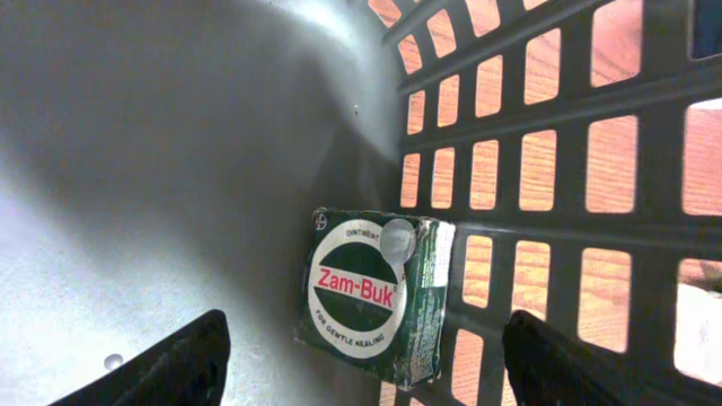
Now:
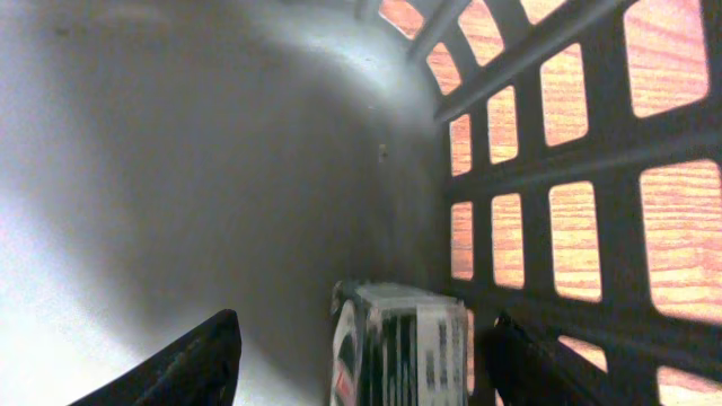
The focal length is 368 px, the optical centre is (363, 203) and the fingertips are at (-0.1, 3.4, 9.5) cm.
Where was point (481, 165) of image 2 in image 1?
[430, 127]
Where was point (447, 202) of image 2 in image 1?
[401, 153]
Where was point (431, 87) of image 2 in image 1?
[398, 66]
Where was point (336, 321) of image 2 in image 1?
[321, 238]
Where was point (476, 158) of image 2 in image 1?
[427, 122]
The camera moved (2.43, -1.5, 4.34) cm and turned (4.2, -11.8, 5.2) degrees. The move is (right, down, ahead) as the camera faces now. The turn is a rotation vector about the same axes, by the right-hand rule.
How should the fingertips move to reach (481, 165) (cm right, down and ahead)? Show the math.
Match in image 1: (430, 127)
Lens distortion: small
With the camera's turn undone = (430, 127) rotated by (-4.2, 11.8, -5.2) degrees = (504, 142)
Parallax in x = 504 − 481 = 23 px
Pixels from centre = 504 − 363 = 141 px
Depth = (focal length × move right − pixels from centre × move ahead) ÷ parallax = (368 × 2.43 − 141 × 4.34) ÷ 23 = (894.24 − 611.94) ÷ 23 = 282.3 ÷ 23 = 12.3 cm
Right of the camera = (x − centre x) × depth ÷ focal length = (481 − 363) × 12.3 ÷ 368 = 3.9 cm
Down from the camera = (y − centre y) × depth ÷ focal length = (165 − 203) × 12.3 ÷ 368 = -1.3 cm
Offset = (right, down, depth) − fingertips = (3.9, -1.3, 12.3) − (-0.1, 3.4, 9.5) = (4.0, -4.7, 2.8) cm
Between the fingers? no
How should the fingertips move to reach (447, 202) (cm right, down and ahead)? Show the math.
Match in image 1: (401, 153)
Lens distortion: small
With the camera's turn undone = (401, 153) rotated by (-4.2, 11.8, -5.2) degrees = (476, 172)
Parallax in y = 172 − 202 = -30 px
Pixels from centre = 172 − 203 = -31 px
Depth = (focal length × move down − pixels from centre × move ahead) ÷ parallax = (368 × (-1.5) − (-31) × 4.34) ÷ (-30) = (-552 − (-134.54)) ÷ (-30) = -417.46 ÷ (-30) = 13.9 cm
Right of the camera = (x − centre x) × depth ÷ focal length = (447 − 363) × 13.9 ÷ 368 = 3.2 cm
Down from the camera = (y − centre y) × depth ÷ focal length = (202 − 203) × 13.9 ÷ 368 = 0.0 cm
Offset = (right, down, depth) − fingertips = (3.2, 0.0, 13.9) − (-0.1, 3.4, 9.5) = (3.3, -3.4, 4.4) cm
Between the fingers? no
